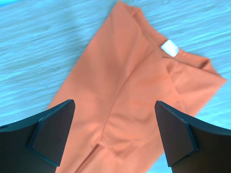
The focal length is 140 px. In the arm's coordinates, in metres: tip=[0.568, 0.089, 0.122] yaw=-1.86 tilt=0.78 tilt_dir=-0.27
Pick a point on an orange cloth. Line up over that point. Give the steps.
Orange cloth: pixel (119, 108)
Spot straight below the gripper: (115, 91)
Offset right in the image ≈ 0.007 m
Offset up in the image ≈ -0.031 m
Image right, in the arm's axes = (cos(yaw), sin(yaw)) = (cos(-1.86), sin(-1.86)) = (-0.285, -0.958)
Image up, in the arm's axes = (-sin(yaw), cos(yaw)) = (0.958, -0.285)
Move = offset right × image right + offset up × image up = 0.007 × (-0.285, -0.958) + (-0.031) × (0.958, -0.285) = (-0.032, 0.002) m
Target = tip + move = (0.568, 0.089) + (-0.032, 0.002) = (0.536, 0.091) m
Distance to move = √((-0.032)² + 0.002²) = 0.032 m
Lined up to begin with (within 0.02 m)? 0.032 ≥ 0.02, so no
